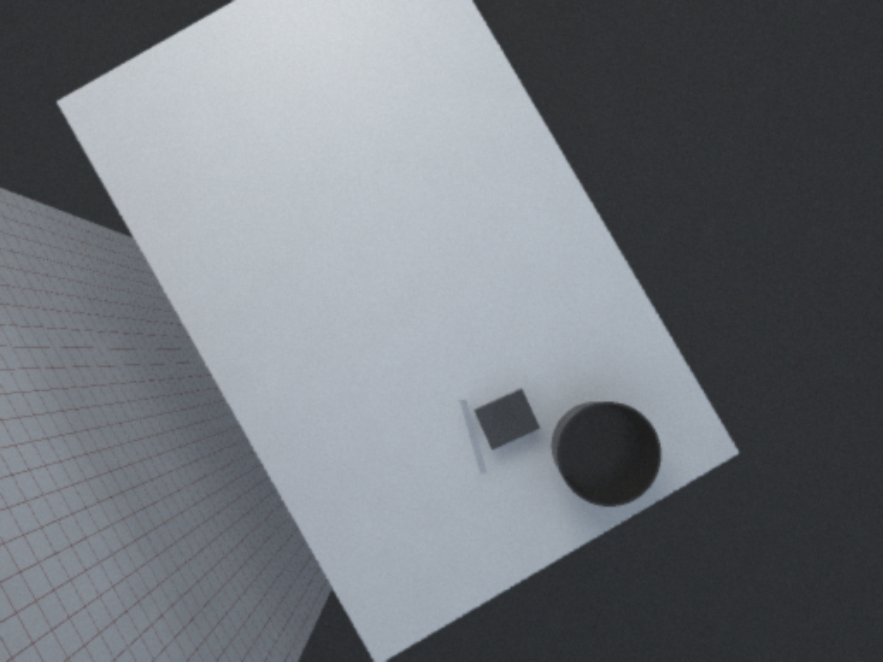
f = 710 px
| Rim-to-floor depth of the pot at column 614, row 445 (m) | 0.074 |
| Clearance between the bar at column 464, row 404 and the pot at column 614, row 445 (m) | 0.092 |
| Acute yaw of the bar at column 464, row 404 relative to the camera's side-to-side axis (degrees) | 74 |
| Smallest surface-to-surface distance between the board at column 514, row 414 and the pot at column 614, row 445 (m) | 0.020 |
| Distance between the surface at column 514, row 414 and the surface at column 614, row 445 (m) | 0.145 |
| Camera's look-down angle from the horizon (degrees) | 88 |
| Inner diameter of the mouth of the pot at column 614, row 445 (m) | 0.124 |
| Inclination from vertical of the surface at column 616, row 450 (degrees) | 90 |
